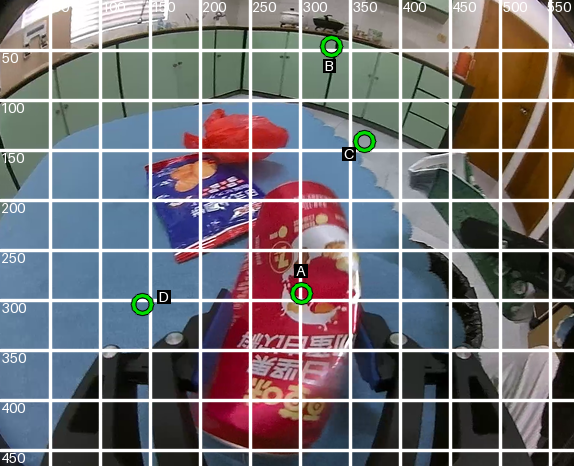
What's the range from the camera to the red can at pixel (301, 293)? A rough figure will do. ~107 mm
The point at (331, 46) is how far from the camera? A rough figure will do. ~1470 mm
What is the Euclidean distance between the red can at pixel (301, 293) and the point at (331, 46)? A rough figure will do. ~2133 mm
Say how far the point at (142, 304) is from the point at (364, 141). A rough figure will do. ~1774 mm
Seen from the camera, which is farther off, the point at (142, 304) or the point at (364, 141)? the point at (364, 141)
